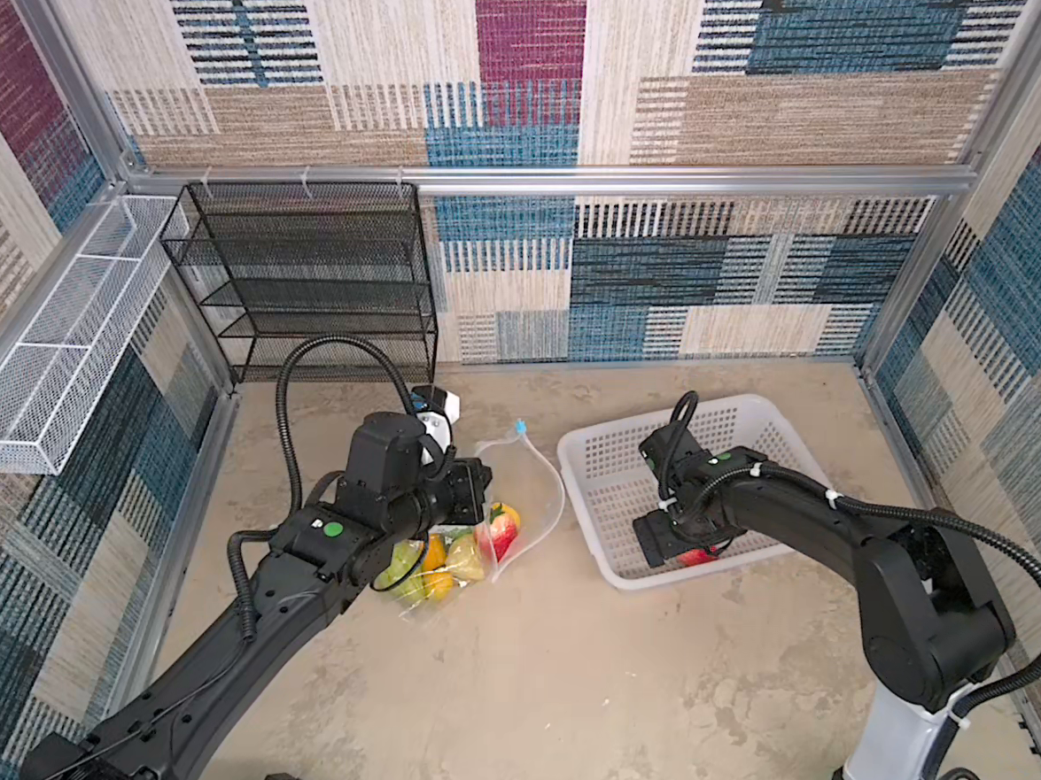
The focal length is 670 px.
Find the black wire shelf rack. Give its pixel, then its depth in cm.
(260, 262), 108.4 cm
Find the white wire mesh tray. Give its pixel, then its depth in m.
(31, 415), 0.718 m
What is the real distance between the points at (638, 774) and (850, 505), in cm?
43.8
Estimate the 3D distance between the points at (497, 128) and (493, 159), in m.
0.046
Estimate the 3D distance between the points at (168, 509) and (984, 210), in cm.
130.5
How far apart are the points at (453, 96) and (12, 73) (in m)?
0.502
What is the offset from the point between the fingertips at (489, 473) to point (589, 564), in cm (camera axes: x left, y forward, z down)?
-12.6, 8.5, 12.4
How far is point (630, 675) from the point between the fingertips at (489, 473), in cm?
33.6
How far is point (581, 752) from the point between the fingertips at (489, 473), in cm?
36.4
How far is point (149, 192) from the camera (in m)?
0.945
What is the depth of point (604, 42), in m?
0.831
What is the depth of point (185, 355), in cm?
114.3
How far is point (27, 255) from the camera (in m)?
0.779
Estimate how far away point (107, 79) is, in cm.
85.3
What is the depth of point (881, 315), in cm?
119.2
